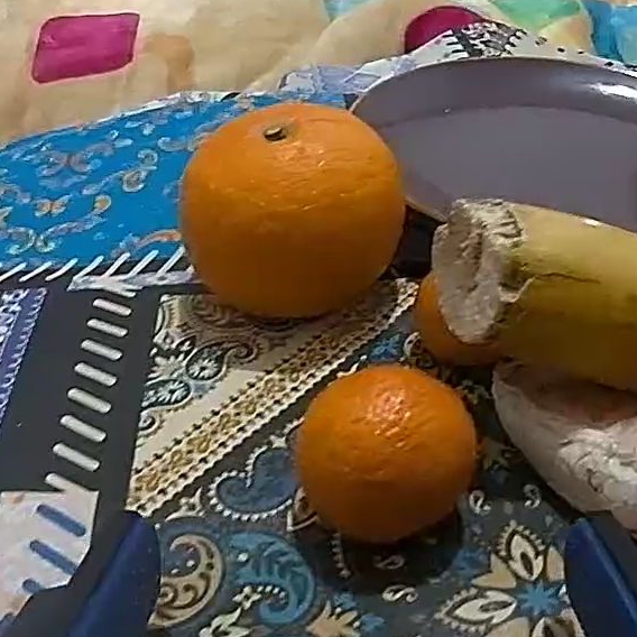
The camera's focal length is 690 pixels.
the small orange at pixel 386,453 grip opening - 0.036 m
